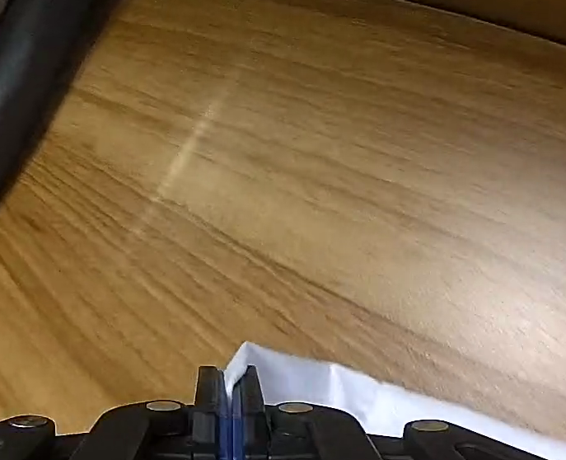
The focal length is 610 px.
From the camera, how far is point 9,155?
0.300 meters

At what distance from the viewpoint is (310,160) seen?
21.5cm

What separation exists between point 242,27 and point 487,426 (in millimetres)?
185

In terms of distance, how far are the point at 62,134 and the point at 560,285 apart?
23.9cm

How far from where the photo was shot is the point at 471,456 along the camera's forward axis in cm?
8.2

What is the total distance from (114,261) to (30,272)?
0.056 m

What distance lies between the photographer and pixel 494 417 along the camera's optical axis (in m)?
0.155

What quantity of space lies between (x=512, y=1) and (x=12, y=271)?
0.815ft

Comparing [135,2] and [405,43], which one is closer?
[405,43]

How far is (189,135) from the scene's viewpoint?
9.80 inches

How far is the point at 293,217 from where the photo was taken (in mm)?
211

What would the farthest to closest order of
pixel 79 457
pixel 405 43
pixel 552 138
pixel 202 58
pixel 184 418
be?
pixel 202 58, pixel 405 43, pixel 552 138, pixel 184 418, pixel 79 457

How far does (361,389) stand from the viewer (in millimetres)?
171

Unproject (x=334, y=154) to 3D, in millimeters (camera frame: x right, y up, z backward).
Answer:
(18, 26, -211)

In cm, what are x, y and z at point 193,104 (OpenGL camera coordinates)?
(-3.7, 5.2, -25.4)

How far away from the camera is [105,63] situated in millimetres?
296

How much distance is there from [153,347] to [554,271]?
0.142 m

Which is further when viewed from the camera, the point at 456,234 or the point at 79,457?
the point at 456,234

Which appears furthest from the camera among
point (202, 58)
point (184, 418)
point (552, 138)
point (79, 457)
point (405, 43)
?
point (202, 58)

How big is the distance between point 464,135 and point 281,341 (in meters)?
0.088

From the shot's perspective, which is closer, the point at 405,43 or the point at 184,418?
the point at 184,418

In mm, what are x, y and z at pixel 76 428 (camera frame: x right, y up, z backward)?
(-82, -80, -231)

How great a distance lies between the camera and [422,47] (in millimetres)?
207
